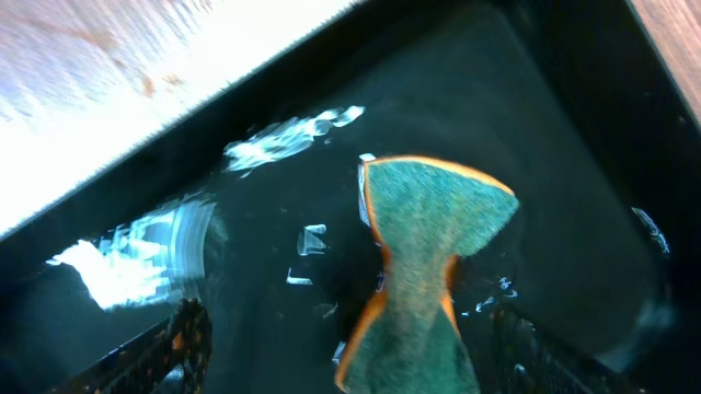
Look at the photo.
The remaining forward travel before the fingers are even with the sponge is 4.0 cm.
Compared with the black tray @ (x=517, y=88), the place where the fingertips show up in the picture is lower.
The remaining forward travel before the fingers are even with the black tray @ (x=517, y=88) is 9.2 cm.
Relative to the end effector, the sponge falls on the right.
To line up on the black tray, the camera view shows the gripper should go up.
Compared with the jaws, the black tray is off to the right.
